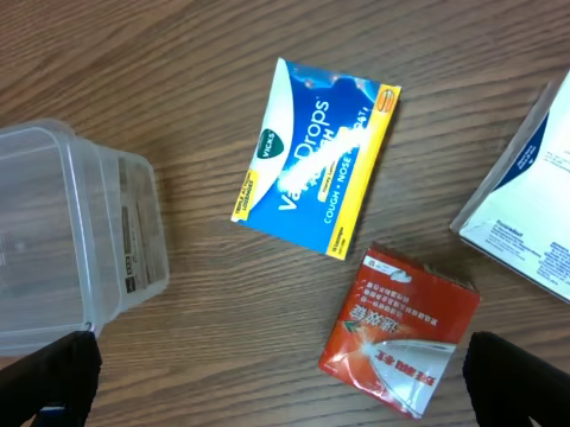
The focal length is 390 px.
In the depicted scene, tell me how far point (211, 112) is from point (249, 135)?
3.7cm

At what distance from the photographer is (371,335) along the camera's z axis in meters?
0.241

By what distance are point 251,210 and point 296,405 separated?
0.151 m

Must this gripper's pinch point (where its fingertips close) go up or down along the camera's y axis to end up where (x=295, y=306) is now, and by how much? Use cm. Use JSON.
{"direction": "down", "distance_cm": 3.4}

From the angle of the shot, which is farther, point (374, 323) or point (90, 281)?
point (374, 323)

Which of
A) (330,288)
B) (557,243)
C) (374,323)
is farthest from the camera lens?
(330,288)

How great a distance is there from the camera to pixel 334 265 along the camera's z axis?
0.905ft

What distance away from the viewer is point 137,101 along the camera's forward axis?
1.021 feet

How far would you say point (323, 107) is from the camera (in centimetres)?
24.2

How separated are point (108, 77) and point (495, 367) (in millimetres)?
337

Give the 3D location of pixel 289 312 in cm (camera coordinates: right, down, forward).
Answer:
(0.3, 7.3, 28.5)

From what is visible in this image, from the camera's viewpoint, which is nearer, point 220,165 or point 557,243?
point 557,243

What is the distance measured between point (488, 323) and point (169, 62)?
0.300m

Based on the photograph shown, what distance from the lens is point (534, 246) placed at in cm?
21.1

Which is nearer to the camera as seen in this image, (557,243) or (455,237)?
(557,243)

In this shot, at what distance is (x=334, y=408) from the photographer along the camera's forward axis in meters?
0.280

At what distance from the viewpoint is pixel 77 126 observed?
327mm

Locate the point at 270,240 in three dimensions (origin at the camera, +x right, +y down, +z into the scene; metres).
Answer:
(-0.011, 0.020, 0.287)

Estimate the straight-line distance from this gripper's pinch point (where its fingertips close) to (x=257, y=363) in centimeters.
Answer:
21.5

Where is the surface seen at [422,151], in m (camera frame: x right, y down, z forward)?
(0.091, -0.042, 0.258)

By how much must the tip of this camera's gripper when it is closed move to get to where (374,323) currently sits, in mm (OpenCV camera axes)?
(58, 34, 145)

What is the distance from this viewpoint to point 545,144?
0.209m

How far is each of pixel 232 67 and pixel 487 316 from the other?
0.820ft

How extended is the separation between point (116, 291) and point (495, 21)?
0.952 feet

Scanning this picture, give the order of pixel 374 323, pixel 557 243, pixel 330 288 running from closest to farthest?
pixel 557 243, pixel 374 323, pixel 330 288

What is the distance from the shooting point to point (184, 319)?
0.307m

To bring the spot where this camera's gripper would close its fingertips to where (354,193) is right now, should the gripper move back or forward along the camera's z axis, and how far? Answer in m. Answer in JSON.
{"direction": "forward", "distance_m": 0.145}
